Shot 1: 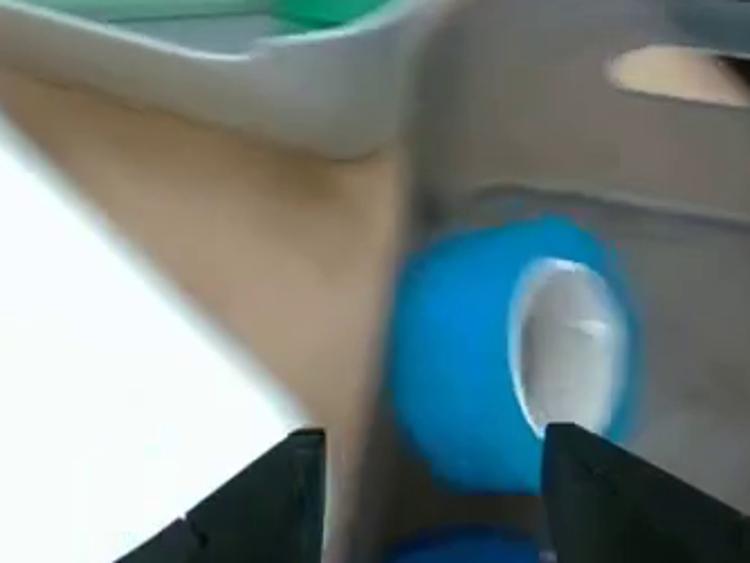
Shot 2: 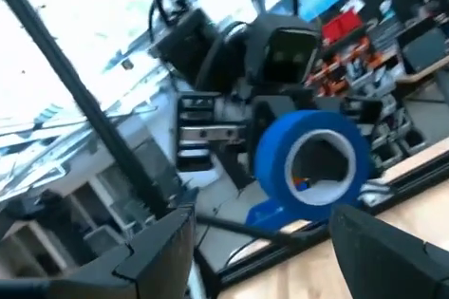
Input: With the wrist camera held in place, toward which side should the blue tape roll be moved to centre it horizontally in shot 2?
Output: left
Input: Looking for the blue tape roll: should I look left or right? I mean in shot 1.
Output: right
